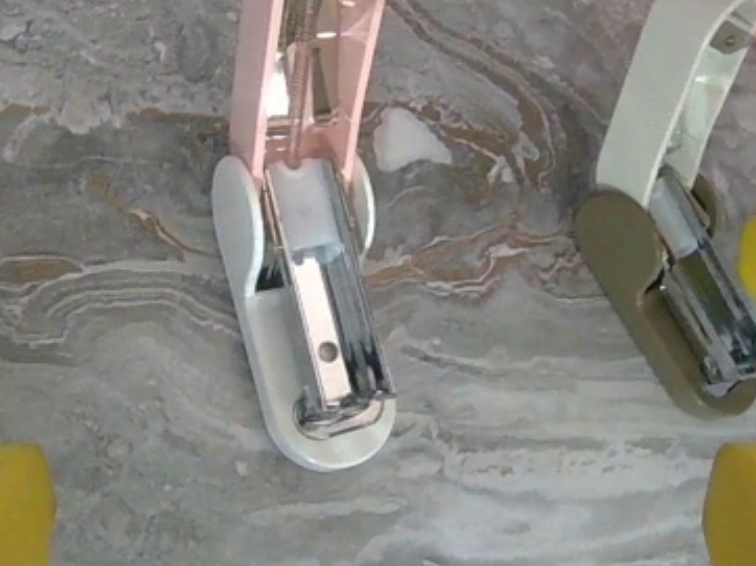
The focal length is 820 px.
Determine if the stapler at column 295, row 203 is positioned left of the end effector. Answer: yes
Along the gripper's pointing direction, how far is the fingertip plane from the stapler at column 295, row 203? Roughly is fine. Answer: 3 inches
